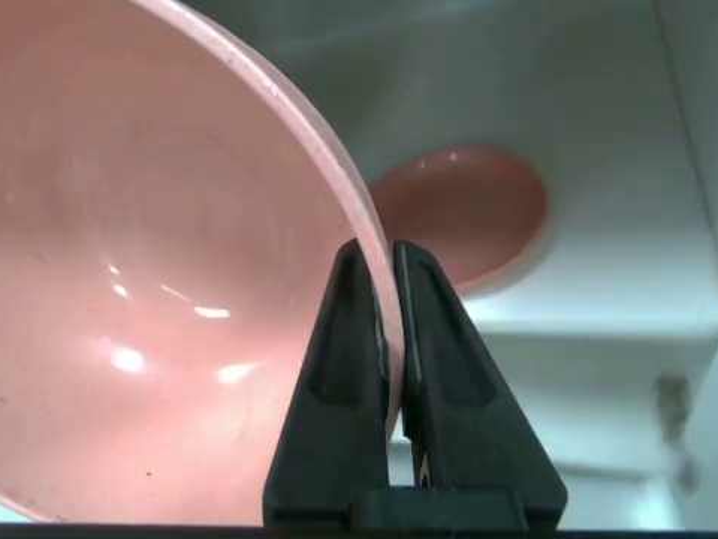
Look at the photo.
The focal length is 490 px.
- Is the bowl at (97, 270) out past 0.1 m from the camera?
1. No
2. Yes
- 2
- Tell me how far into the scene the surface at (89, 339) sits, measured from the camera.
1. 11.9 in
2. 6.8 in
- 2
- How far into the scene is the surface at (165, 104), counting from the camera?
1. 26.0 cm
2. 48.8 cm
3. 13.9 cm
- 3
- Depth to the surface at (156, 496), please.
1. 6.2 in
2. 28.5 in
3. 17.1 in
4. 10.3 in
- 1
